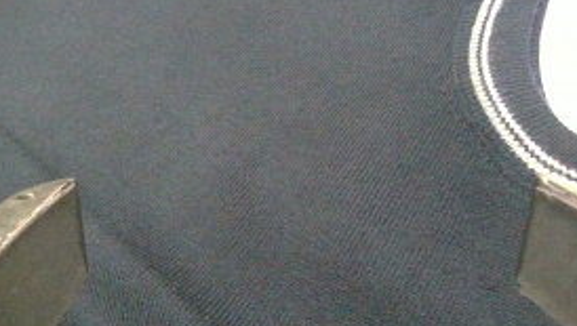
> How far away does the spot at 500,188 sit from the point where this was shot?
Close to 16.5 centimetres.
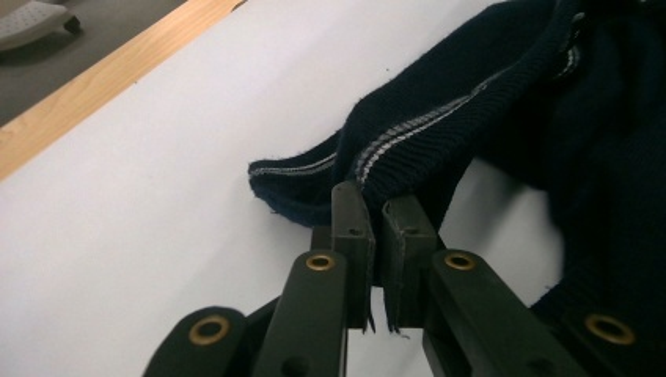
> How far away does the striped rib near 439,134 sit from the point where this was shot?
Close to 10.9 centimetres.
